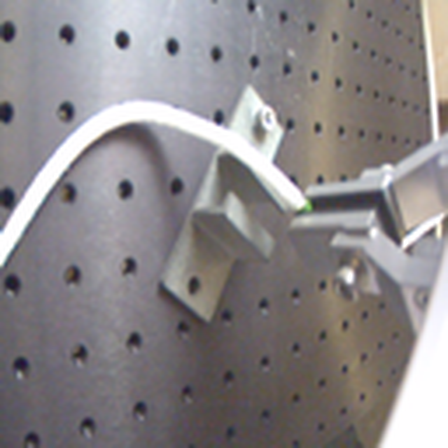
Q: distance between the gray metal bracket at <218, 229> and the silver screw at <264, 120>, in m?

0.051 metres

